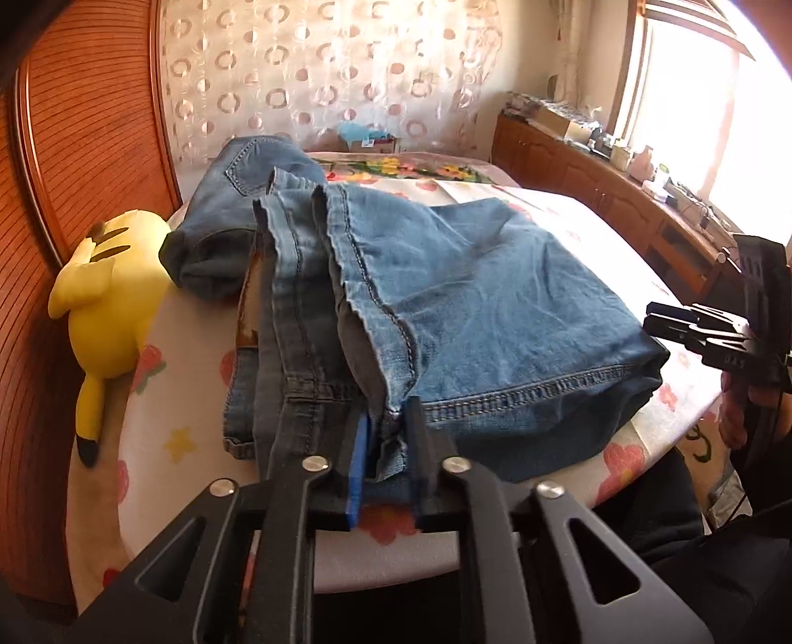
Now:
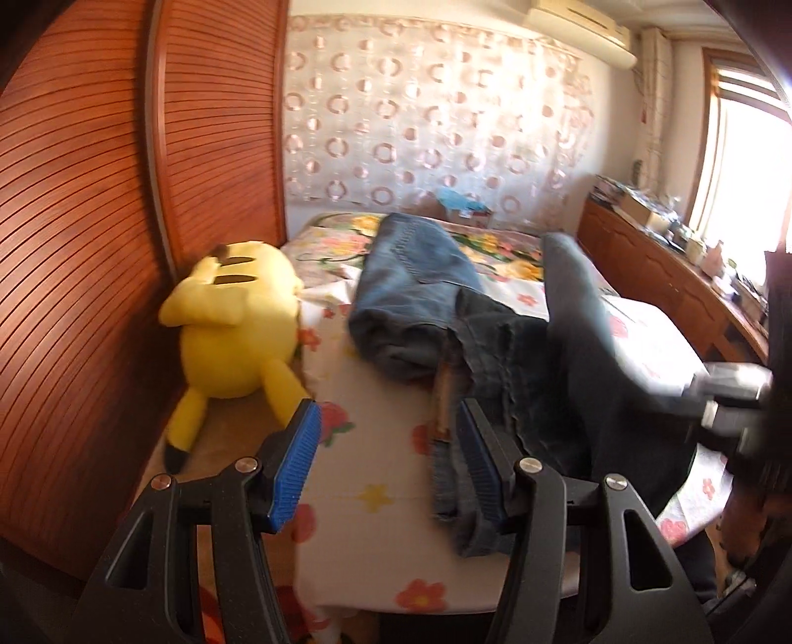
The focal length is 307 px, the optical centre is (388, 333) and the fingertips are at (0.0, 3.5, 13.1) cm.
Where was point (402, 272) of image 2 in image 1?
[229, 191]
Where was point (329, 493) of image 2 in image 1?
[137, 444]
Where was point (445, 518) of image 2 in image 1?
[235, 442]
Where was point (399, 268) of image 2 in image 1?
[227, 189]
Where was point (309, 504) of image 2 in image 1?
[123, 460]
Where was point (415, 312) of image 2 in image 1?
[218, 223]
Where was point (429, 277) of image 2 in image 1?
[255, 188]
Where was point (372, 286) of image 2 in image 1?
[194, 213]
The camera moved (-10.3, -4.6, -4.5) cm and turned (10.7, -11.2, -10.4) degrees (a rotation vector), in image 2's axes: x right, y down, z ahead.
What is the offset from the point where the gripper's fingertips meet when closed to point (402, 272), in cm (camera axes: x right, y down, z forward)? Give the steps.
Same point in image 1: (229, 191)
Lens distortion: too large to triangulate
Estimated depth ≈ 36.5 cm
Right of the camera ≈ 1.7 cm
Down from the camera ≈ -7.4 cm
Offset = (right, down, depth) - fingertips = (1.7, -7.4, 36.5) - (0.0, 3.5, 13.1) = (1.7, -10.9, 23.4) cm
If I closed now, would that point be between the fingertips? no
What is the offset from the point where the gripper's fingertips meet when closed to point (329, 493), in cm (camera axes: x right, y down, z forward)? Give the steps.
Same point in image 1: (137, 444)
Lens distortion: too large to triangulate
Estimated depth ≈ 20.3 cm
Right of the camera ≈ -4.4 cm
Down from the camera ≈ 11.8 cm
Offset = (right, down, depth) - fingertips = (-4.4, 11.8, 20.3) - (0.0, 3.5, 13.1) = (-4.4, 8.3, 7.2) cm
If I closed now, would that point be between the fingertips? no
